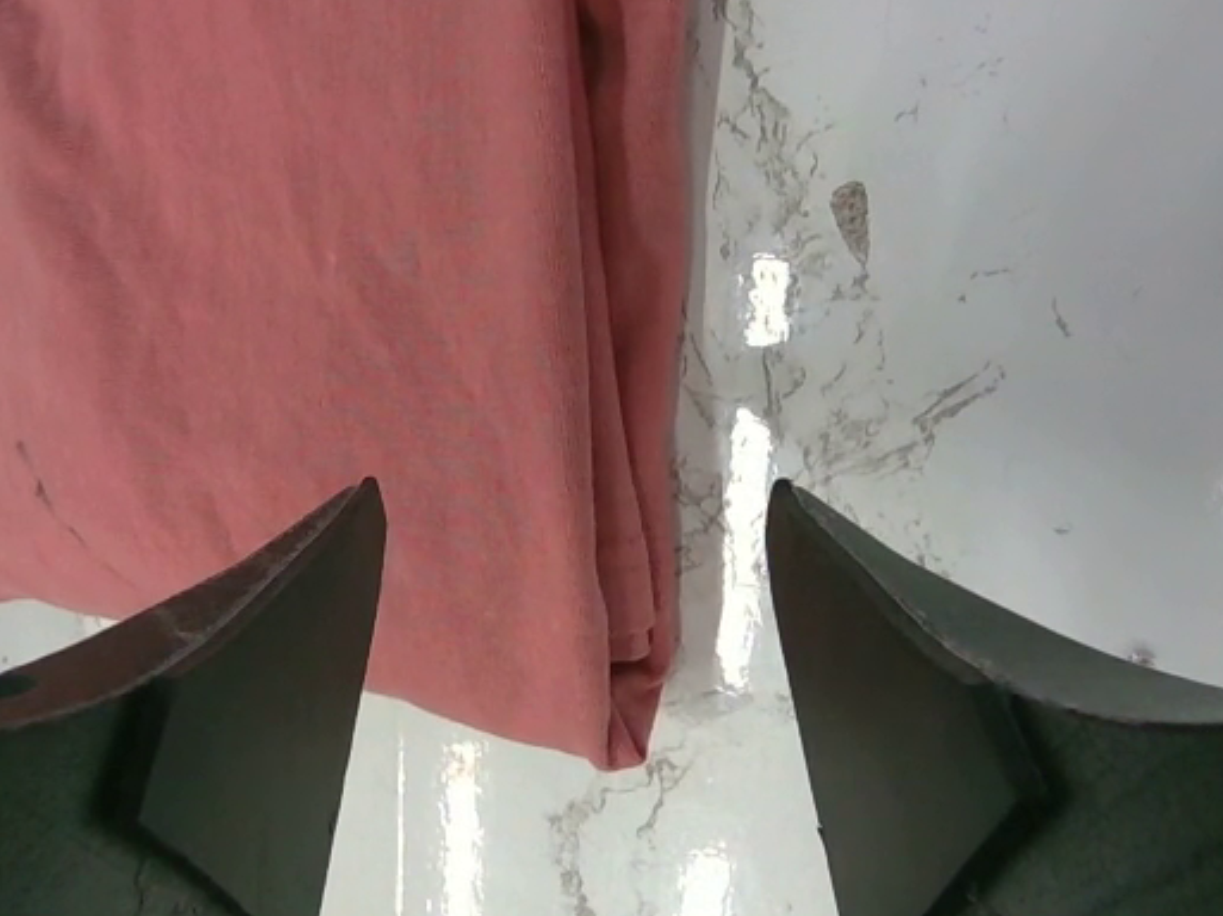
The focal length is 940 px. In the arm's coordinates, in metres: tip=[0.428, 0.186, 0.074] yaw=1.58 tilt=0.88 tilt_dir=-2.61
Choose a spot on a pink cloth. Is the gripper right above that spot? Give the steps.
Pink cloth: pixel (299, 158)
Going straight down, the gripper lands at: (718, 446)
Offset right in the image ≈ -0.090 m
Offset up in the image ≈ 0.063 m
Image right, in the arm's axes = (cos(yaw), sin(yaw)) = (cos(1.58), sin(1.58)) = (-0.009, 1.000)
Image up, in the arm's axes = (-sin(yaw), cos(yaw)) = (-1.000, -0.009)
Move = offset right × image right + offset up × image up = -0.090 × (-0.009, 1.000) + 0.063 × (-1.000, -0.009) = (-0.062, -0.091) m
Target = tip + move = (0.428, 0.186) + (-0.062, -0.091) = (0.366, 0.095) m
Length of the move = √((-0.062)² + (-0.091)²) = 0.110 m
Lined up (within 0.02 m)? 0.110 ≥ 0.02, so no
